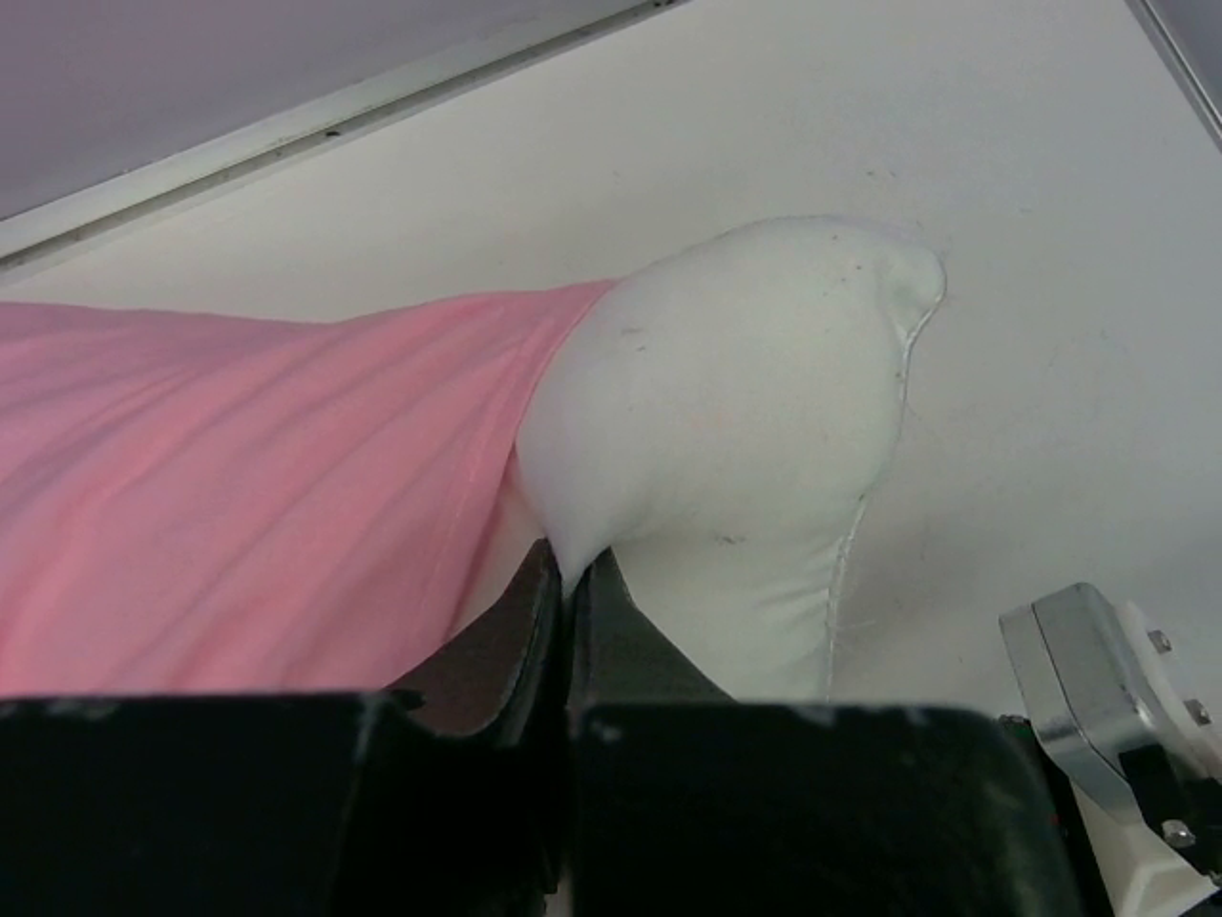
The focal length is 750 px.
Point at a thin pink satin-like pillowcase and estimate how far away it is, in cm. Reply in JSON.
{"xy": [249, 505], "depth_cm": 34.6}
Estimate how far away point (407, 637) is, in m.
0.33
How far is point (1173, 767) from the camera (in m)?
0.16
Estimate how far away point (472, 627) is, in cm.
9.7
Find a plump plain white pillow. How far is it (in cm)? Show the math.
Position in the image: (711, 430)
Edges: (542, 383), (875, 481)
Size in the image = sqrt((875 - 542)^2 + (481 - 383)^2) = 347 px
Actual size: about 7.5 cm
Depth = focal length * actual size / size in the image = 750 * 7.5 / 347 = 16.2 cm
